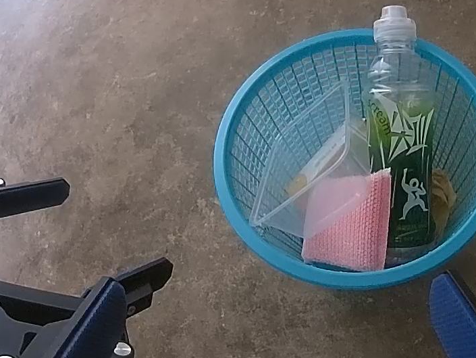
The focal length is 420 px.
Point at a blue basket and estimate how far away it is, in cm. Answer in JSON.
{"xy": [468, 139], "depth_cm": 36.4}
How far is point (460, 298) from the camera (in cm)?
10.3
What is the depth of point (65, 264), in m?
0.615
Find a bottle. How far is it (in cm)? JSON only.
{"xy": [401, 105], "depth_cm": 34.1}
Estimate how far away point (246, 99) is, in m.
0.395
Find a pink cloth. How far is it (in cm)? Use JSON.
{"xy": [356, 239], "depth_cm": 32.9}
